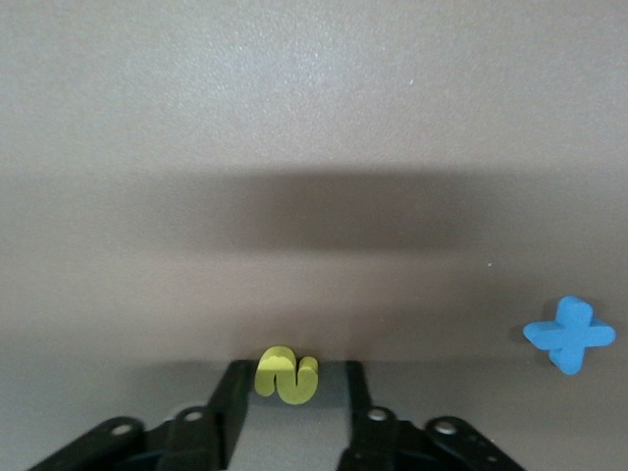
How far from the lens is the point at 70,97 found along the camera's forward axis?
130 millimetres

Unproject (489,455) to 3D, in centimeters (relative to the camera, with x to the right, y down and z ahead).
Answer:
(4.4, 5.5, 9.6)

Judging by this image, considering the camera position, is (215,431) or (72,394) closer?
(215,431)

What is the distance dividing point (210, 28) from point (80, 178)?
0.070 metres

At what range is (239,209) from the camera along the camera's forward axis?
139mm

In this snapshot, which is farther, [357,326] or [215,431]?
[357,326]

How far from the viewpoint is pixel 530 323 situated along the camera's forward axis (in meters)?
0.148

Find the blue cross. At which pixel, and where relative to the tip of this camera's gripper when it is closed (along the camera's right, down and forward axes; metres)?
(569, 335), offset (0.105, -0.027, -0.024)

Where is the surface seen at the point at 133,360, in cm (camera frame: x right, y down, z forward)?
(-7.6, 5.0, 15.6)

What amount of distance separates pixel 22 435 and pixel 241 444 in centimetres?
9.7

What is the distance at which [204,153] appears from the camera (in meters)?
0.134

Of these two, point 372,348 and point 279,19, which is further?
point 372,348

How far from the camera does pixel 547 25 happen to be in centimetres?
12.0

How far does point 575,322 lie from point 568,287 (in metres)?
0.013

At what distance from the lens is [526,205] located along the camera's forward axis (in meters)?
0.136

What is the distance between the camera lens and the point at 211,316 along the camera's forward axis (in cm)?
15.0

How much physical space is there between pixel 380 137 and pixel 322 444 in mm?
131

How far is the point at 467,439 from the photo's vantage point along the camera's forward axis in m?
0.102
